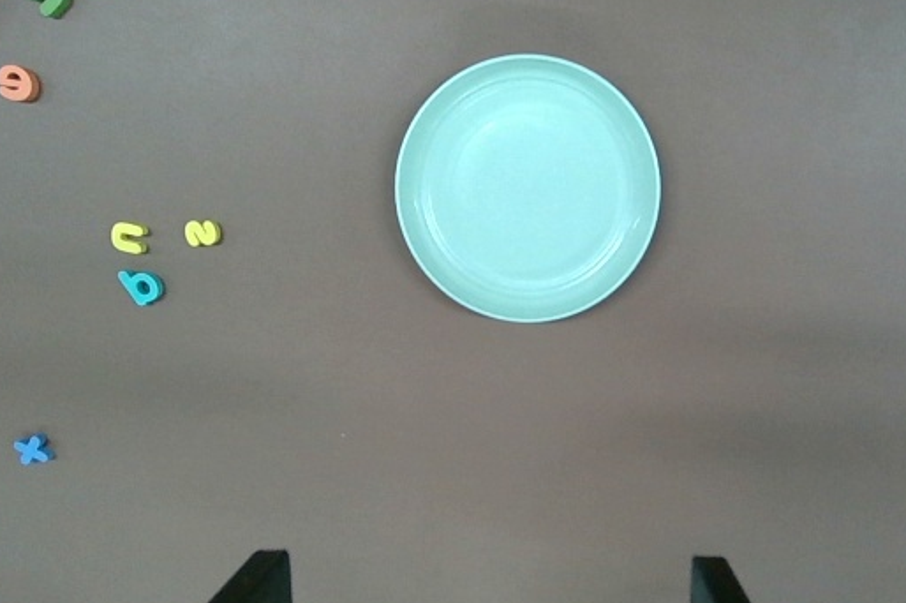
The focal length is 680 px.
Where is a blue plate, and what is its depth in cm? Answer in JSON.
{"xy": [527, 164], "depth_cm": 52.7}
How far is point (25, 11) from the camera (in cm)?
50.7
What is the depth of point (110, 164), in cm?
53.5
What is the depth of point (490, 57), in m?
0.51
